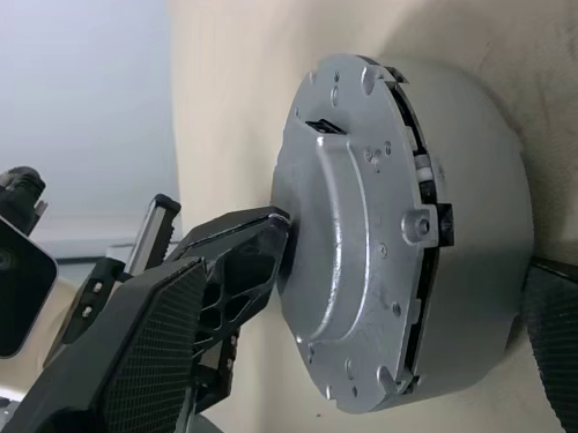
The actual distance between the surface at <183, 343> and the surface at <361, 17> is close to 12.7cm.
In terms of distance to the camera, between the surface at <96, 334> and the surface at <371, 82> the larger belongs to the surface at <371, 82>.
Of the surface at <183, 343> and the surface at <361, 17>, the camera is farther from the surface at <361, 17>.
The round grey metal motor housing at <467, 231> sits 8.1cm from the camera.
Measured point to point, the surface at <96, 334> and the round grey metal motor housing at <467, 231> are 6.3cm apart.
